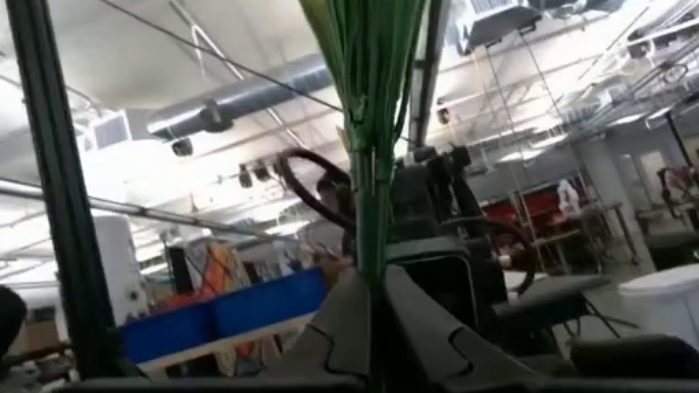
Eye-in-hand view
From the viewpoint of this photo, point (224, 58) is 3.39 m away.
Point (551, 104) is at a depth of 4.84 m.
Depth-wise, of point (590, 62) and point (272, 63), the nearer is point (272, 63).
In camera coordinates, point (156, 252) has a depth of 4.36 m.
